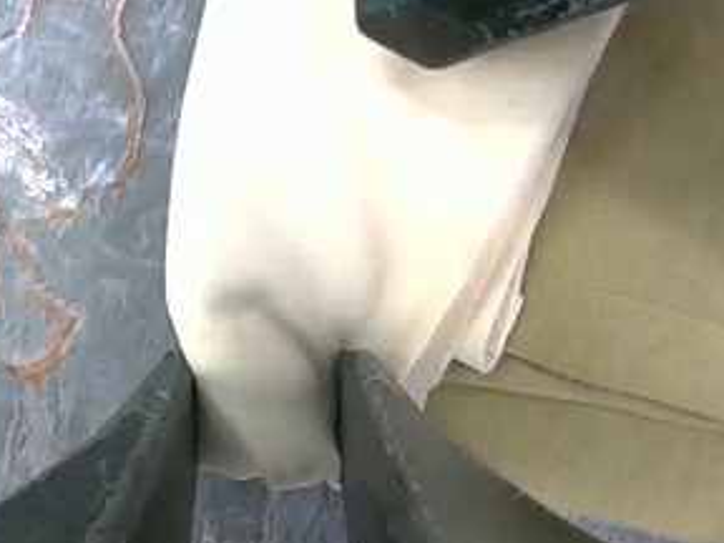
range the spot at 682,33 to the spot at 209,448 (cm) ... 9
the spot at 627,104 → the spot at 493,302 length (cm) ... 3
estimated depth of the spot at 627,104 (cm) ... 14
real distance the spot at 662,499 to the spot at 282,529 (cm) ... 6
camera depth of the spot at 682,33 (cm) ... 14
the spot at 662,499 distance from lens (cm) ... 16
